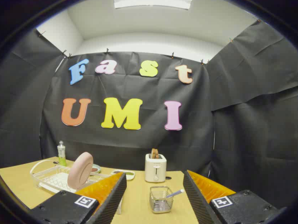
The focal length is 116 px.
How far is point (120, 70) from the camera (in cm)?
92.6
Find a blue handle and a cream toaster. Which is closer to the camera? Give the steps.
Blue handle: pixel (175, 193), depth: about 29.6 cm
Cream toaster: pixel (155, 168), depth: about 59.8 cm
Depths: 29.6 < 59.8
Closer to the camera: blue handle
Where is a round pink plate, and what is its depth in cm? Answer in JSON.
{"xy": [80, 171], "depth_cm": 32.9}
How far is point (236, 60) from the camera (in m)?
0.602
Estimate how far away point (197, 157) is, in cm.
95.9
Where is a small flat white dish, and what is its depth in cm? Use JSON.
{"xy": [131, 176], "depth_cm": 62.3}
